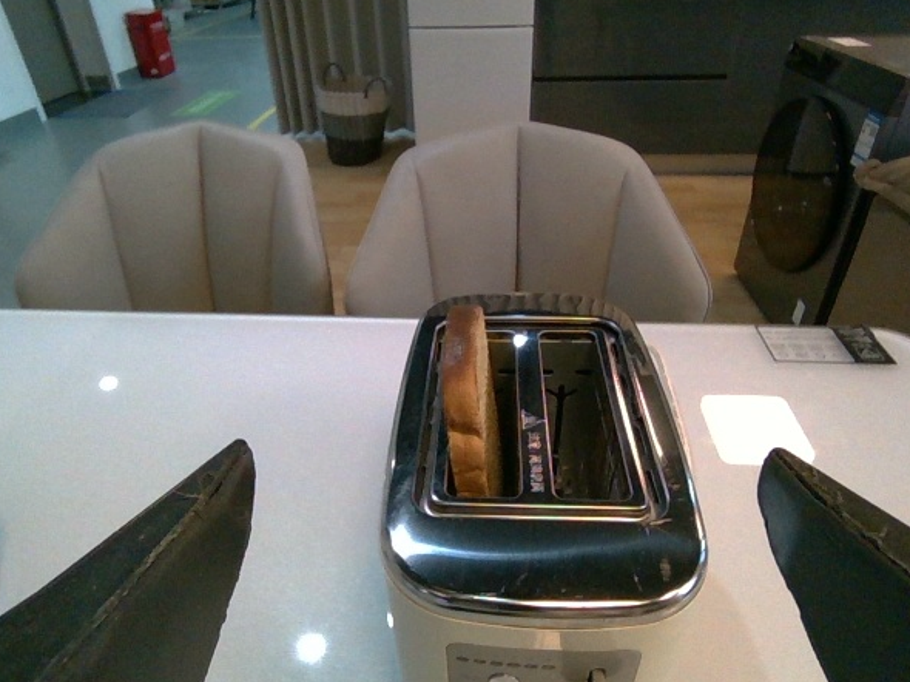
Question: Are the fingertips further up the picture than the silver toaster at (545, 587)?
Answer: yes

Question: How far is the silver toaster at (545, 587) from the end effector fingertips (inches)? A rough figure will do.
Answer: 7 inches

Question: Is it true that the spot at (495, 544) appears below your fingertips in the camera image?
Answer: yes

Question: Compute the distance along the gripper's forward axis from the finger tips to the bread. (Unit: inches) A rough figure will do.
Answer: 7 inches

